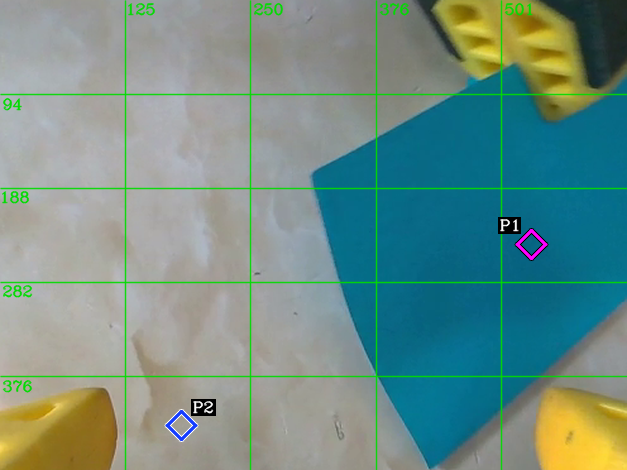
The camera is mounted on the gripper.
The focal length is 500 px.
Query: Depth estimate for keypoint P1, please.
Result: 15.6 cm.
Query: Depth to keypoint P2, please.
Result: 13.6 cm.
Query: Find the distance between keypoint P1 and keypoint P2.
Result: 11.7 cm.
